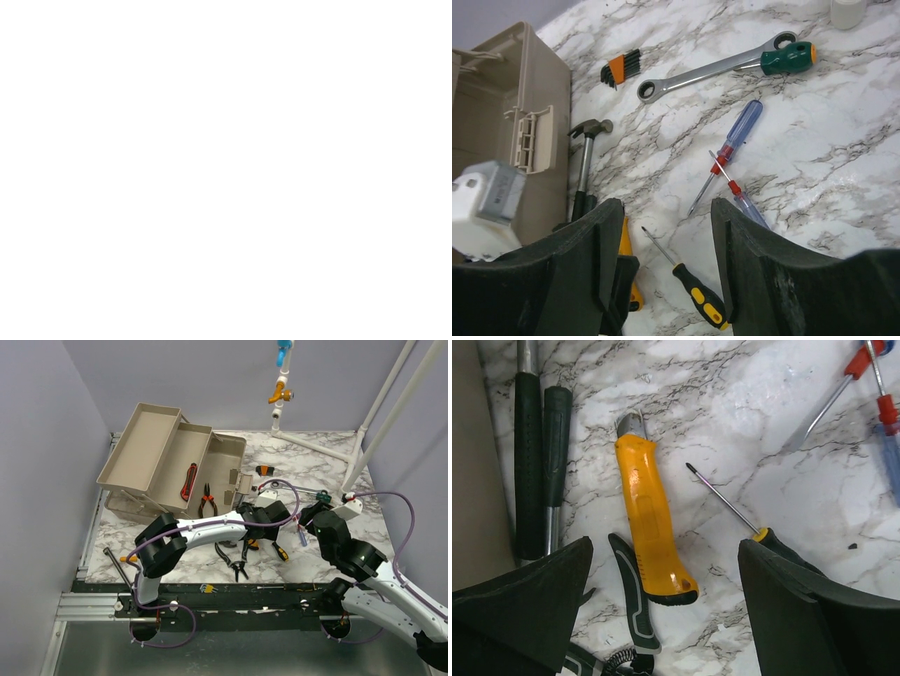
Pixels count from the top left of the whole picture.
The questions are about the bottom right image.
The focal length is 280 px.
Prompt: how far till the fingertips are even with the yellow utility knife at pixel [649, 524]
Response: 33 mm

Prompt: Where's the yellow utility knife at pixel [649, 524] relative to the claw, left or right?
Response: Left

